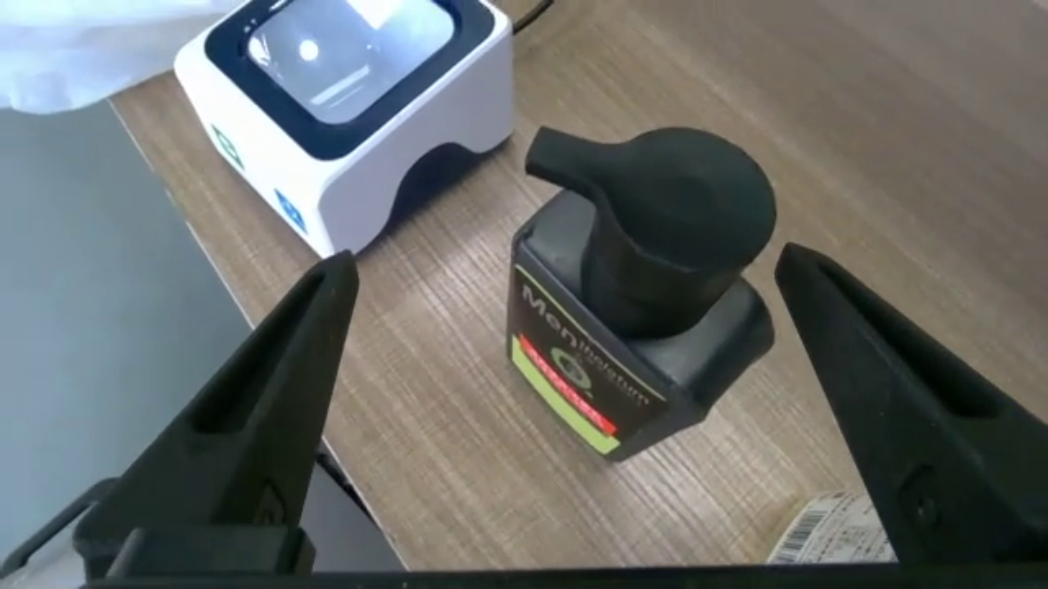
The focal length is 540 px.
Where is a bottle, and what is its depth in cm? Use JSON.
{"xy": [639, 321], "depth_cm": 11.4}
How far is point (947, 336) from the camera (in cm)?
23.9
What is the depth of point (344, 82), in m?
0.200
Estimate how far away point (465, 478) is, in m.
0.202
